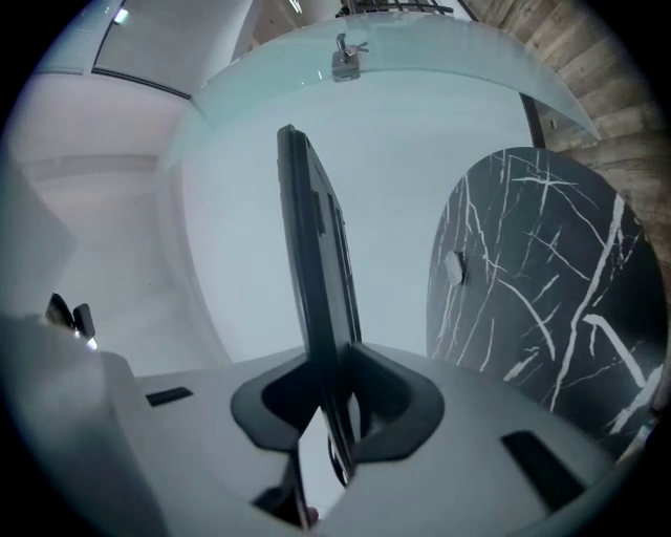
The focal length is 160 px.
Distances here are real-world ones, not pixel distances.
What's the distance between pixel 411,243 and pixel 277,197? Reply in plain English.
=> That's roughly 72.4 centimeters.
Please report the distance between the lens and pixel 277,197. Reply in plain English.
=> Depth: 78.8 centimeters.
How far does pixel 441,235 lie from the point of view of this shot? Reply in plain English.
=> Roughly 53.5 centimeters from the viewpoint.
Which object, pixel 233,197 or pixel 245,358, has more distance to the camera? Reply in plain English.
=> I think pixel 245,358.
Estimate how far from the lens pixel 291,299 is. Reply in plain English.
=> Somewhere near 95.7 centimeters.
Which one is less deep in the scene, pixel 411,243 or pixel 485,277? Reply in plain English.
=> Pixel 485,277 is the nearer one.
Next, the distance between pixel 441,235 and pixel 245,358. Reply in plain English.
=> That's roughly 192.3 centimeters.
Pixel 291,299 and pixel 233,197: distance? Reply in plain English.
=> It comes to 76.0 centimeters.
